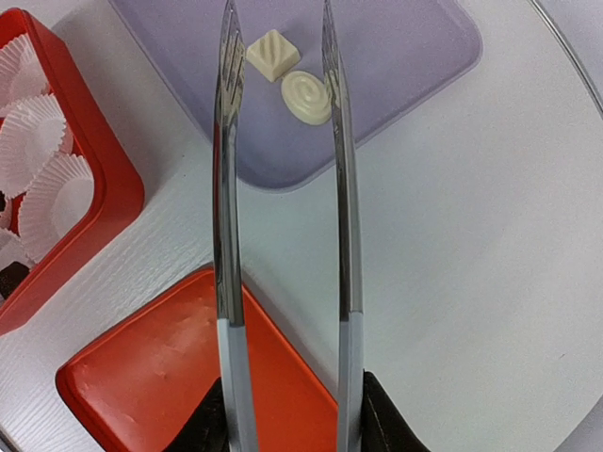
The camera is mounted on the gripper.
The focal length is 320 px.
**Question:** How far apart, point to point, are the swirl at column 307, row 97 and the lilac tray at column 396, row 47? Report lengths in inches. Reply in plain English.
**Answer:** The 3D distance between the swirl at column 307, row 97 and the lilac tray at column 396, row 47 comes to 3.2 in.

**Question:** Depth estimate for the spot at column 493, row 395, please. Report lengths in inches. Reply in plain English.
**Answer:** From the lens, the spot at column 493, row 395 is about 8.6 in away.

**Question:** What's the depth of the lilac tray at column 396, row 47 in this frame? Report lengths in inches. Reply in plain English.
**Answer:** The depth of the lilac tray at column 396, row 47 is 7.9 in.

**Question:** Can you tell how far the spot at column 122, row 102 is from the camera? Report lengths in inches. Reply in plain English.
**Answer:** From the lens, the spot at column 122, row 102 is about 7.6 in away.

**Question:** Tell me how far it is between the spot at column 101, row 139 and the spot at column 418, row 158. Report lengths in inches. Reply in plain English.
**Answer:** distance from the spot at column 101, row 139 to the spot at column 418, row 158 is roughly 8.0 in

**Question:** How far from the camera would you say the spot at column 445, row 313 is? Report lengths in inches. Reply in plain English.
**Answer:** The distance from the camera to the spot at column 445, row 313 comes out to 8.4 in.

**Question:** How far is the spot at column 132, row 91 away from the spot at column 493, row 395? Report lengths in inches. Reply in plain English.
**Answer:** The segment joining the spot at column 132, row 91 and the spot at column 493, row 395 has a length of 14.8 in.

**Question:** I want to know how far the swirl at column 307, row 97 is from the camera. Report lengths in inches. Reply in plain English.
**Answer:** The range from the camera to the swirl at column 307, row 97 is 7.5 in.

